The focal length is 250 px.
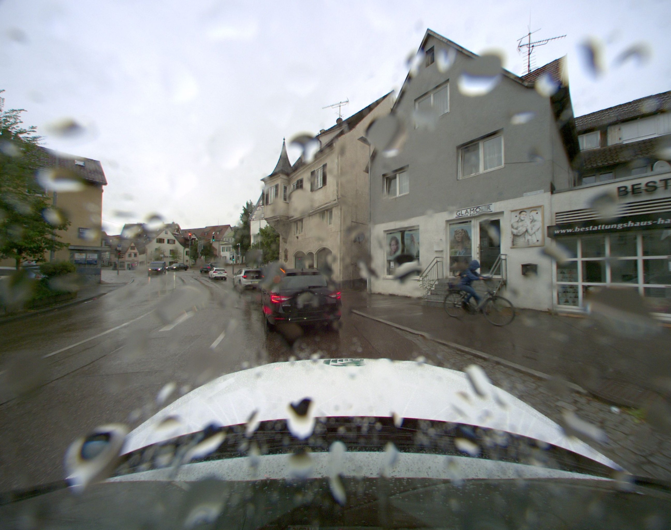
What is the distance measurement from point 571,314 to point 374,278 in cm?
782

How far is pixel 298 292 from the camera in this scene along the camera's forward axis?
524cm

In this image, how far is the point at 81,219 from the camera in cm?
2082

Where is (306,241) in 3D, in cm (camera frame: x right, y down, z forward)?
(-257, -168, 1939)

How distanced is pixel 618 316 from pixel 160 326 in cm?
1188

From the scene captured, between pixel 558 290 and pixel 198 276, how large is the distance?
45685 mm

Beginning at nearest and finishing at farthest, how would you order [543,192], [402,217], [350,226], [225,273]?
[543,192]
[402,217]
[350,226]
[225,273]

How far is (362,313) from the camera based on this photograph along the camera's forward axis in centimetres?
761

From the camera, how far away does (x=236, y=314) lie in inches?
322

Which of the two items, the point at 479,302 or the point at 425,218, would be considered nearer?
the point at 479,302

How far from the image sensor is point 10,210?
28.8ft

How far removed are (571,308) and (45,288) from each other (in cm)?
1880

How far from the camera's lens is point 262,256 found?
115 feet

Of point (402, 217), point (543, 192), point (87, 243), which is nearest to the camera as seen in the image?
point (543, 192)

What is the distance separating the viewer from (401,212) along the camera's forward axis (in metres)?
12.1

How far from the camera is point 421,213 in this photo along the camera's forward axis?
1120 cm

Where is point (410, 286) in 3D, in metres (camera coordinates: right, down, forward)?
(3.25, 1.02, 11.56)

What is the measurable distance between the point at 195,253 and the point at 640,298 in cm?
6957

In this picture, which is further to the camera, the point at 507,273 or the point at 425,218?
the point at 425,218

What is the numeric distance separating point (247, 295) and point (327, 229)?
7.14 meters

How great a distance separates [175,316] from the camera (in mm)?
8160

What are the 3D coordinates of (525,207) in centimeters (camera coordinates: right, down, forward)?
(604, -181, 821)

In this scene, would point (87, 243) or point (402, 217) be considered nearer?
point (402, 217)
